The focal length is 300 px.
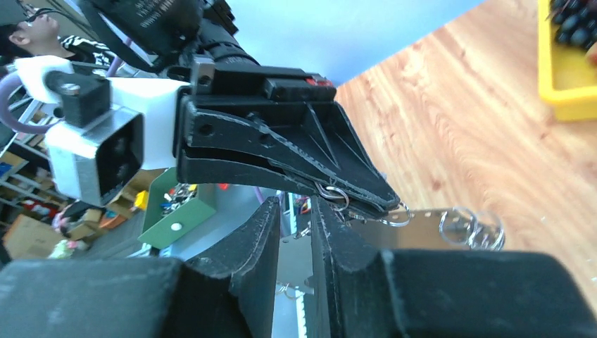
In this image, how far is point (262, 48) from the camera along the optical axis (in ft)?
2.215

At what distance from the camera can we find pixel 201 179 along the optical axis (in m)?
0.179

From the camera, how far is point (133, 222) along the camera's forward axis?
2.788 m

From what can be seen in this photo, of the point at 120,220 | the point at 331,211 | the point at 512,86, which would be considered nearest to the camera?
the point at 331,211

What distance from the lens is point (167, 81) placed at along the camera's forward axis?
0.167 meters

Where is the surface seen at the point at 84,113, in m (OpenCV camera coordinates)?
(-0.096, -0.025, 0.136)

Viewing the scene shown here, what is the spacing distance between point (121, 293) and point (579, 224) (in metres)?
0.429

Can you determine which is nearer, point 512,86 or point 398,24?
point 512,86

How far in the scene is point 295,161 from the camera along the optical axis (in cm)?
17.1

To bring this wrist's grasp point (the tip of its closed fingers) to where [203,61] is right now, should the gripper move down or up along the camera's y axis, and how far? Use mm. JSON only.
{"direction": "up", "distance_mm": 72}

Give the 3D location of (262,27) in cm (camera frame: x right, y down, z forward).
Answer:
(-7.1, -29.9, 64.3)

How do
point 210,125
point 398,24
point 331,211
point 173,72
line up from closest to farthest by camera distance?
point 331,211, point 210,125, point 173,72, point 398,24

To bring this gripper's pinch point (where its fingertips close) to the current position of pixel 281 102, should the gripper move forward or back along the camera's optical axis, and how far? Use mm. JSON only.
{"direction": "forward", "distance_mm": 33}

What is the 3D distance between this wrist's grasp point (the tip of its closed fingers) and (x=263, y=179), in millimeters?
37

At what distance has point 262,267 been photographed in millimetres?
91

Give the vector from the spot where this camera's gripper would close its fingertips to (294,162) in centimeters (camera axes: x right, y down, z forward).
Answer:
(0.5, -2.1, 2.2)

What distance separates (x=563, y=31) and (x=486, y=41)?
12.3 cm

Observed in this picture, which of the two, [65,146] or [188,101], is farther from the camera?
[188,101]

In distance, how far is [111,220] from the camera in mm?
2896

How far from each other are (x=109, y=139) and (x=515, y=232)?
40.6cm

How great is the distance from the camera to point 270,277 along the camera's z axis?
11.2cm

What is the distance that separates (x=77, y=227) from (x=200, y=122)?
353.3 centimetres

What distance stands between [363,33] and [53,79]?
2.095ft

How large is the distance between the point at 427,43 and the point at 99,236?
3.450m

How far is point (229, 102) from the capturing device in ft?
0.536

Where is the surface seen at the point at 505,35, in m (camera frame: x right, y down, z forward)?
(0.356, -0.223, 0.506)
